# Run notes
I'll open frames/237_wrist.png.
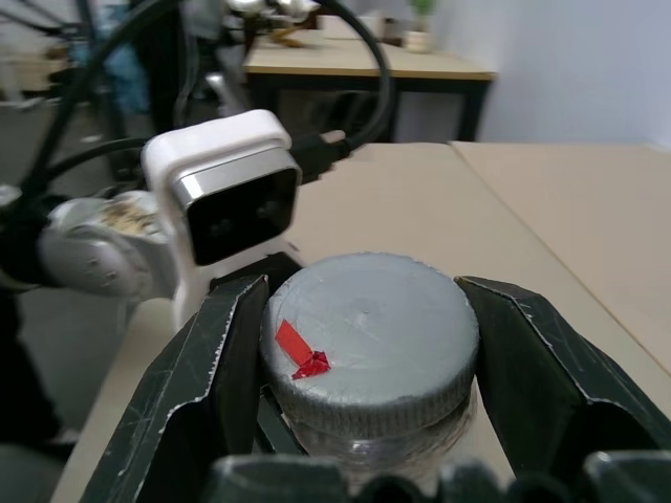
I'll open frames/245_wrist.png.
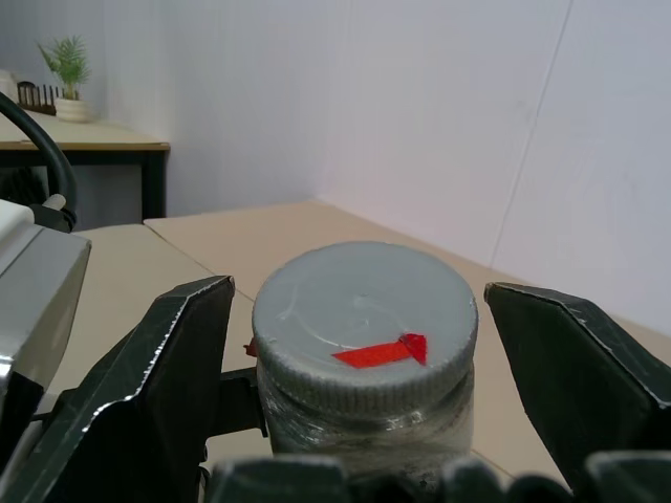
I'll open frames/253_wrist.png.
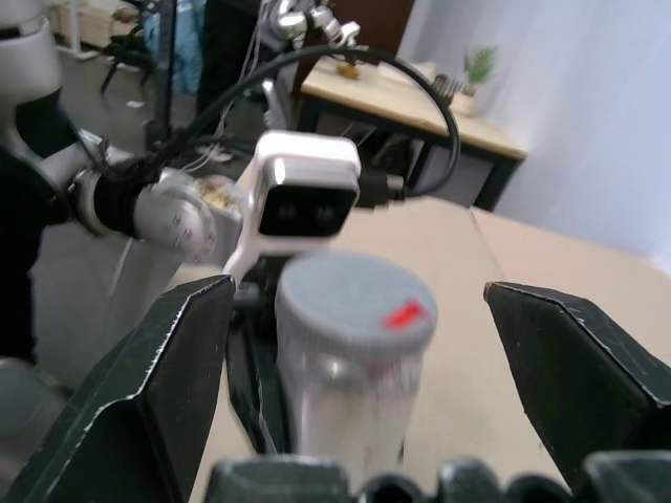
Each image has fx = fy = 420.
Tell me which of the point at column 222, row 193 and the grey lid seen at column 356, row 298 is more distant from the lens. the point at column 222, row 193
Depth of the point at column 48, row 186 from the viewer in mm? 305 millimeters
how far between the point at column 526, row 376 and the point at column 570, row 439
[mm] 15 millimeters
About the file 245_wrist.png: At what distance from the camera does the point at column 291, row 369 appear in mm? 67 millimeters
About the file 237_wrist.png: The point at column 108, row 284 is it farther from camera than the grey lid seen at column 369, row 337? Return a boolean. true
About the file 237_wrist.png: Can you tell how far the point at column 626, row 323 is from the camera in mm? 328 millimeters
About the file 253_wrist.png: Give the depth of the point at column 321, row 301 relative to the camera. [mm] 113 millimeters
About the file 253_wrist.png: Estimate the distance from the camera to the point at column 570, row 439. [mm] 73 millimeters
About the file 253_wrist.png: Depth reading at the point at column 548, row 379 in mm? 79 millimeters
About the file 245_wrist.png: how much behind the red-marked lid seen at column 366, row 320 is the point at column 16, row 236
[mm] 23 millimeters
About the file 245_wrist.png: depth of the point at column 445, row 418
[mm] 74 millimeters
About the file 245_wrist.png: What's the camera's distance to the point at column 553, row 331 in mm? 75 millimeters
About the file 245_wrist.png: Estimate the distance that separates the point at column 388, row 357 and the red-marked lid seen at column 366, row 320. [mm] 9 millimeters
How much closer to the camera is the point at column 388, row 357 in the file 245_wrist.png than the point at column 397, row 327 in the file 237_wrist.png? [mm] 21 millimeters
